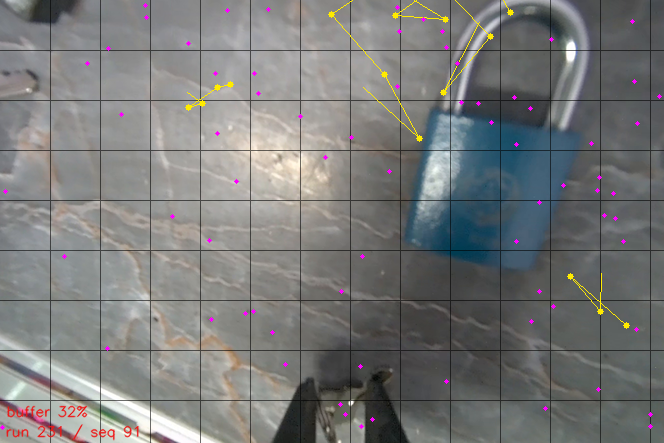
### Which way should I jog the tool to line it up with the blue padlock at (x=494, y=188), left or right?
right

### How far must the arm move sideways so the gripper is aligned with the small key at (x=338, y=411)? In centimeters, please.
0.1 to the right

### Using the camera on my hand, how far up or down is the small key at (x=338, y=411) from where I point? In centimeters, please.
0.9 down

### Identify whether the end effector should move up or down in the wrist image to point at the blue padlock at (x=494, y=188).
up

